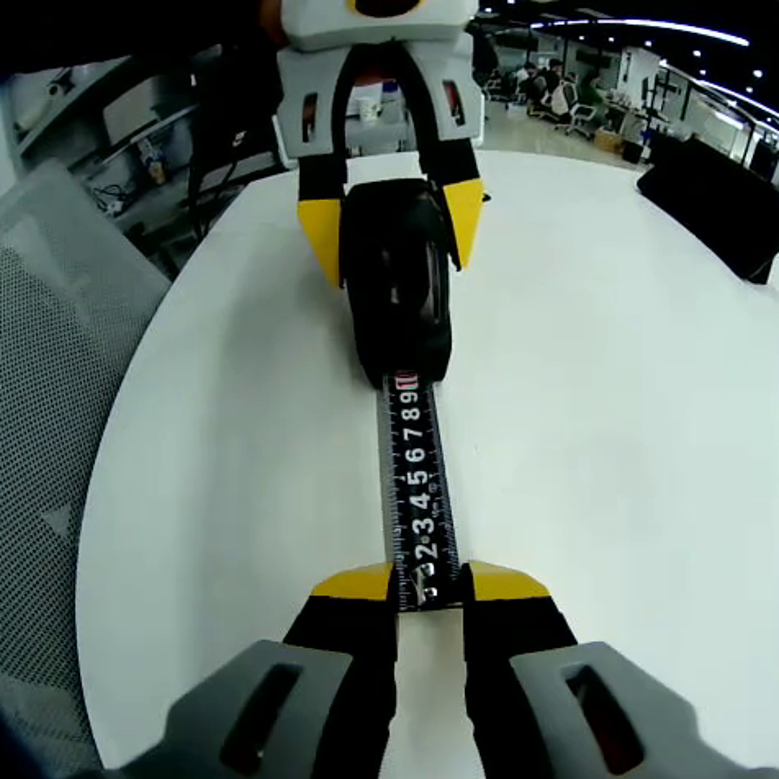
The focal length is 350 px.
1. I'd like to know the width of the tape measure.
About 2.3 cm.
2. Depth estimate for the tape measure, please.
About 13.3 cm.
